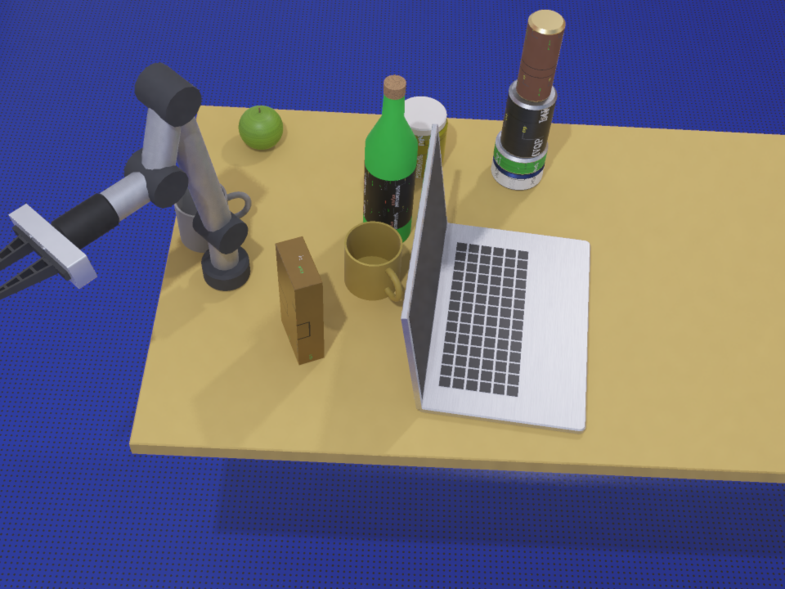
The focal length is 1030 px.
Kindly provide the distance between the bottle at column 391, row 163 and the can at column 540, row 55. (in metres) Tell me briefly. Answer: Close to 0.26 m.
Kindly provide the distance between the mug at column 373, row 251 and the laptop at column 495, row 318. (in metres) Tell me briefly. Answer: Close to 0.22 m.
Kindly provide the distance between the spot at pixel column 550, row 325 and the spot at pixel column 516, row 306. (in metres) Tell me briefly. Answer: Close to 0.06 m.
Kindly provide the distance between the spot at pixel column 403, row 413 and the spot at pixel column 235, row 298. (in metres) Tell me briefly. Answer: Close to 0.31 m.
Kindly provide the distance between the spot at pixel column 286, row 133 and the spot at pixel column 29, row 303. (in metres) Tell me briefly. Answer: Close to 1.00 m.
